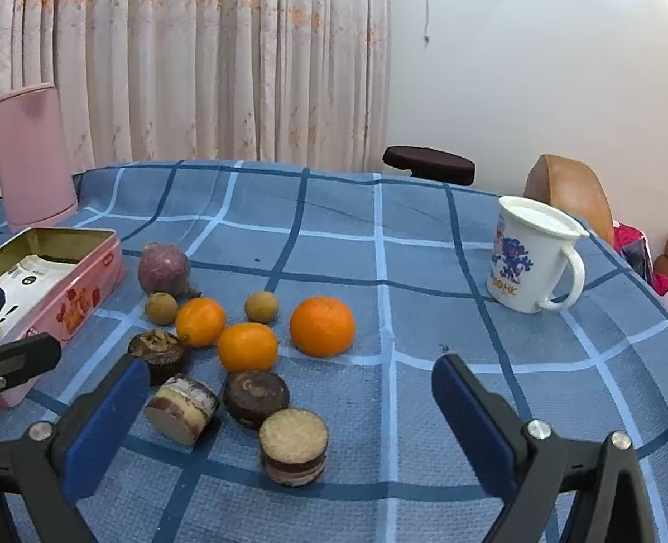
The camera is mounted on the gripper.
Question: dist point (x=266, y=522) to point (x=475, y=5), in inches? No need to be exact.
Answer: Approximately 110 inches

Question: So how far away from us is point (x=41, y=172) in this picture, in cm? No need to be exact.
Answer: Approximately 36 centimetres

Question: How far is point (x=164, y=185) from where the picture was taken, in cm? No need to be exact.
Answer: Approximately 46 centimetres

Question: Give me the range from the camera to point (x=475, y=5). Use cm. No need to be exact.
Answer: Approximately 173 centimetres

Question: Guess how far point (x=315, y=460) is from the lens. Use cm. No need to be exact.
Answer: Approximately 14 centimetres

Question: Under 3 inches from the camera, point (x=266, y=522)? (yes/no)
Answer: No

